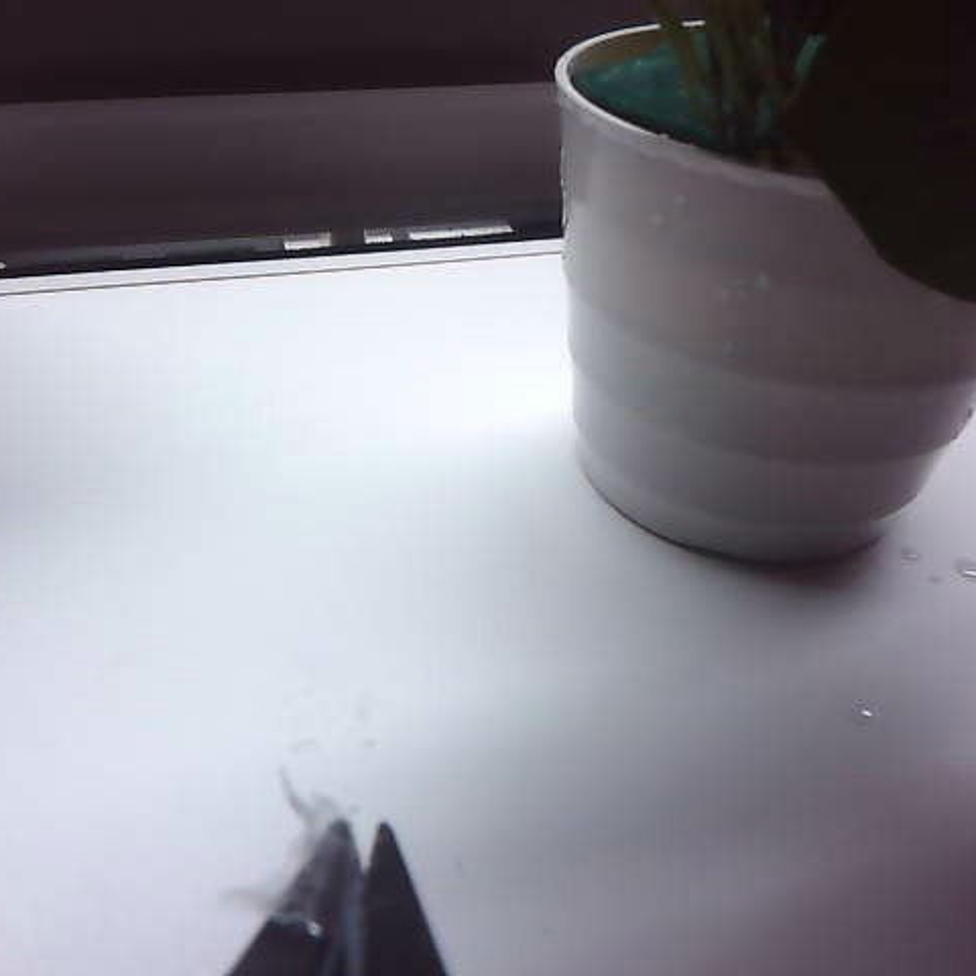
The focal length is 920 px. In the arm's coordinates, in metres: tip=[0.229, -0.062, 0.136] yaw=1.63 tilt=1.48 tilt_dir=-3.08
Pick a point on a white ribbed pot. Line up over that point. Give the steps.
White ribbed pot: pixel (755, 389)
Spot straight below the gripper: below the picture
Offset right in the picture: about 0.091 m
Offset up in the picture: about 0.167 m
Picture right, in the arm's axes = (cos(yaw), sin(yaw)) = (cos(1.63), sin(1.63)) = (-0.059, 0.998)
Picture up, in the arm's axes = (-sin(yaw), cos(yaw)) = (-0.998, -0.059)
Move = offset right * picture right + offset up * picture up = 0.091 * (-0.059, 0.998) + 0.167 * (-0.998, -0.059) = (-0.172, 0.081) m
Goal = tip + move = (0.229, -0.062) + (-0.172, 0.081) = (0.057, 0.019) m
Length of the move = sqrt((-0.172)^2 + 0.081^2) = 0.190 m
Lined up before the move (within 0.02 m)? 0.190 >= 0.02, so no
